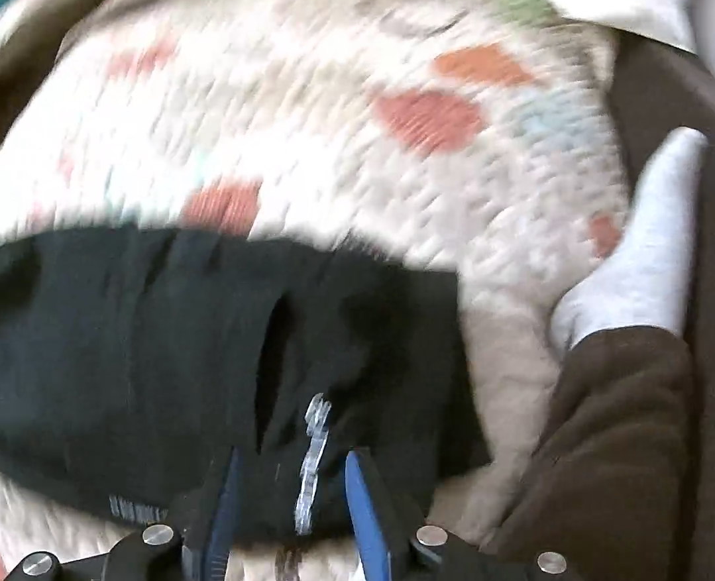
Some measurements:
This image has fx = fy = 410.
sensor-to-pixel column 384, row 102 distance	30.8 centimetres
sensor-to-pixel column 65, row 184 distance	29.0 centimetres
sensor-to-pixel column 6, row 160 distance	31.1 centimetres
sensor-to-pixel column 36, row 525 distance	16.7 centimetres
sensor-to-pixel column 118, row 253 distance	23.6 centimetres
